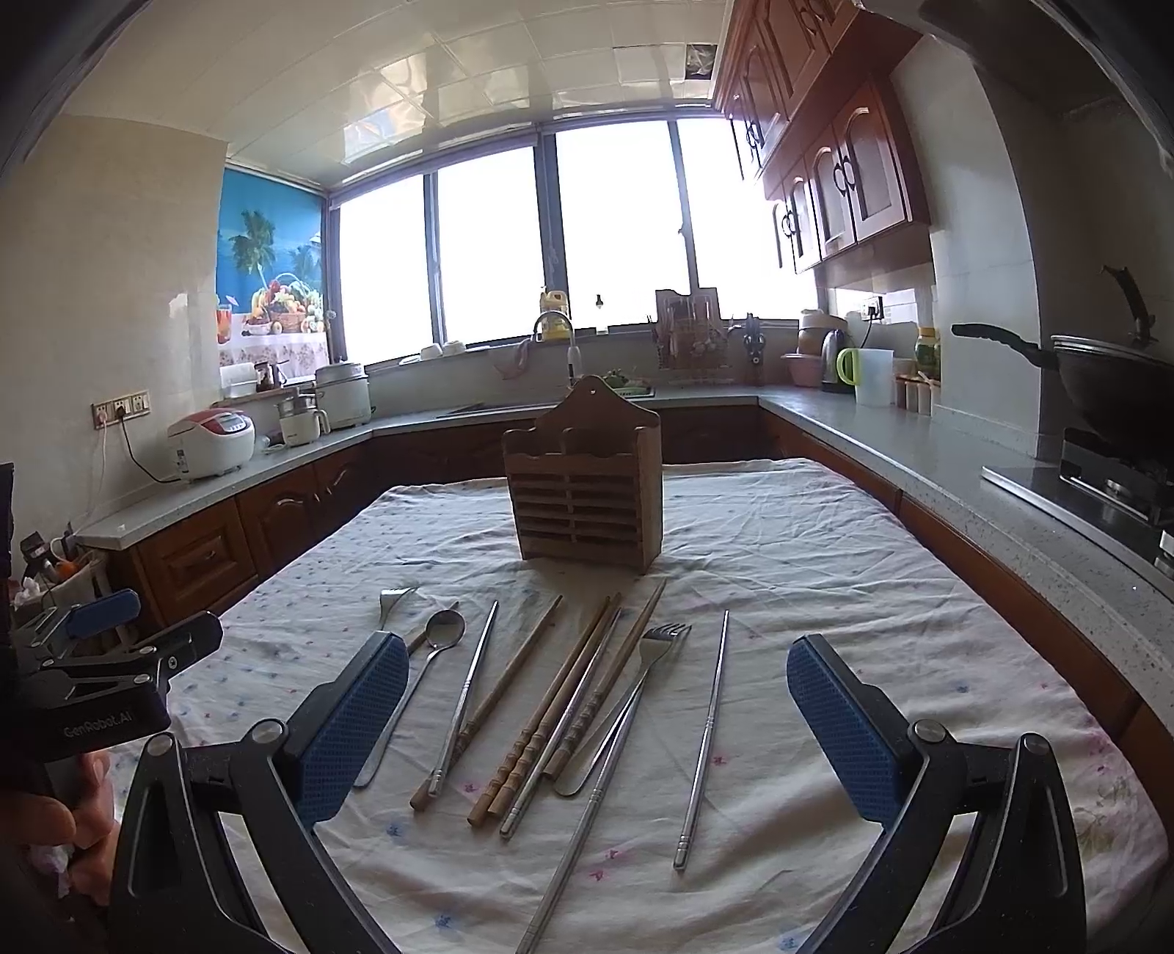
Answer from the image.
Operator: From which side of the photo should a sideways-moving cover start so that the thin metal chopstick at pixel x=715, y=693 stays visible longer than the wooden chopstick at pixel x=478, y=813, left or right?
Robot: left
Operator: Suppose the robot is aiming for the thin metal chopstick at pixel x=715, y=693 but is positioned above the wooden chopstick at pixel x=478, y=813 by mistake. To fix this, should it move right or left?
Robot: right
